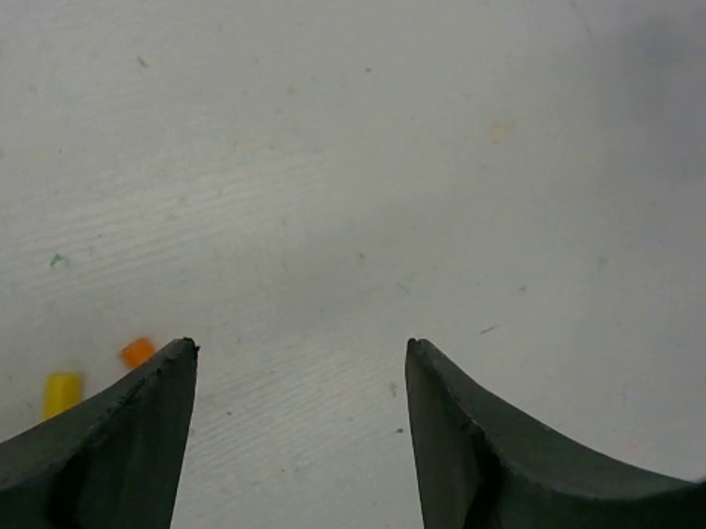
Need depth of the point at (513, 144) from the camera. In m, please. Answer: 0.325
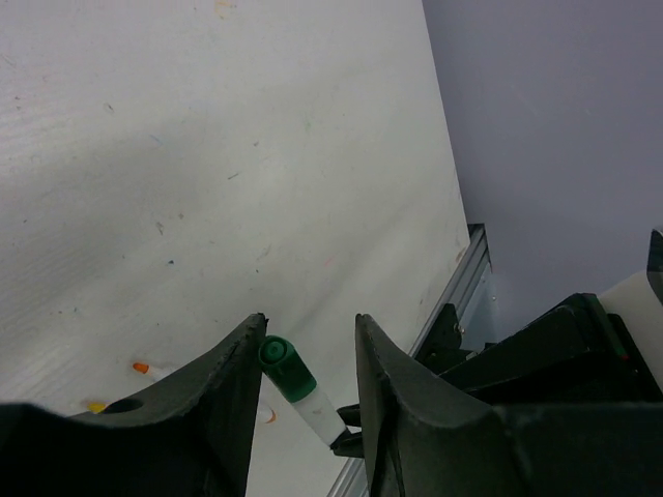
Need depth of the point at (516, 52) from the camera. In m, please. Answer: 0.532
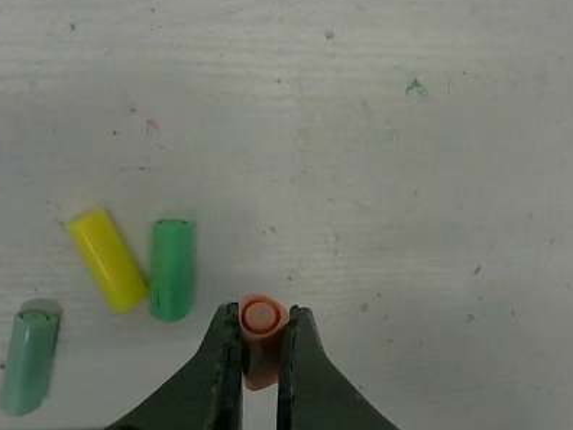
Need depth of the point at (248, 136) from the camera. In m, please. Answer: 0.178
